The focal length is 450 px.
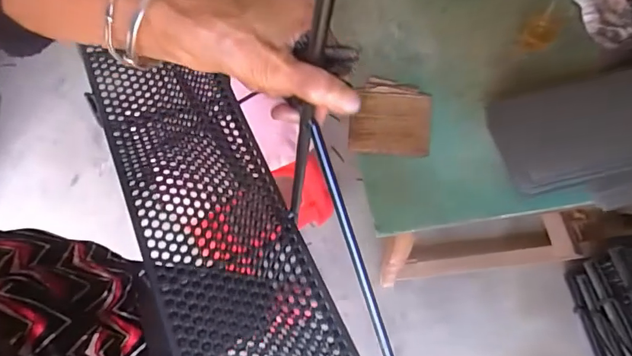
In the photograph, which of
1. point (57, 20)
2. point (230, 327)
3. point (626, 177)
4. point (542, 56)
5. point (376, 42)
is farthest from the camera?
point (376, 42)

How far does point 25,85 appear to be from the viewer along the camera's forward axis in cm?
166.5

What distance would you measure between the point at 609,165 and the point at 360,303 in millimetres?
695

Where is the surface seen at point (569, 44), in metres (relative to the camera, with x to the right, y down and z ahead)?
(0.442, -0.233, 0.786)

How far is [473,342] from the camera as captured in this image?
1199mm

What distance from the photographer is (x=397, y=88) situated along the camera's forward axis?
31.62 inches

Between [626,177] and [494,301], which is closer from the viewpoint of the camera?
[626,177]

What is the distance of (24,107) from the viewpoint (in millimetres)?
1663

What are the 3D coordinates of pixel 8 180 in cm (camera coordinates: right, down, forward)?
(-107.8, 0.9, 157.6)

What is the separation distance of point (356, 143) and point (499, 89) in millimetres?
263

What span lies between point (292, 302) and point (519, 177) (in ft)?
1.516

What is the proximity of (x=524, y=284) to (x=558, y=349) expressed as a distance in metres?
0.177

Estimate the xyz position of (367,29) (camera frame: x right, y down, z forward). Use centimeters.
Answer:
(10.1, -29.2, 88.7)

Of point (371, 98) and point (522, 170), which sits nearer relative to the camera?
point (522, 170)

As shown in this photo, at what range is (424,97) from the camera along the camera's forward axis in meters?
0.790

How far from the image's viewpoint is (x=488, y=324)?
3.972 feet

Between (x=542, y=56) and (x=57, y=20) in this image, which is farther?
(x=542, y=56)

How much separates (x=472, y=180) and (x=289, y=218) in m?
0.406

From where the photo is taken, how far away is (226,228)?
1.466 ft

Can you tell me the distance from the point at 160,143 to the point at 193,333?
8.55 inches

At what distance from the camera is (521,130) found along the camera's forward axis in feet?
2.396

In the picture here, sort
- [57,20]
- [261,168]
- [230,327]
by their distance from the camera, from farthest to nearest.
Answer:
[261,168]
[230,327]
[57,20]

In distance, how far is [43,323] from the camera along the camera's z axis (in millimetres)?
342
